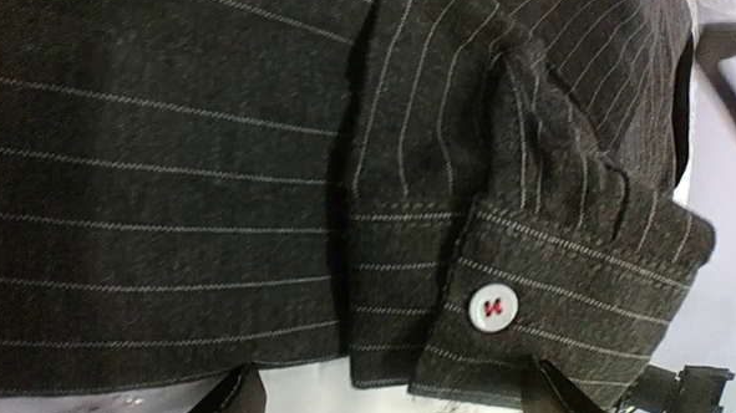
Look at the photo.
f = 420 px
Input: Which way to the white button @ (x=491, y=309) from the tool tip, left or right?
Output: I'd say right.
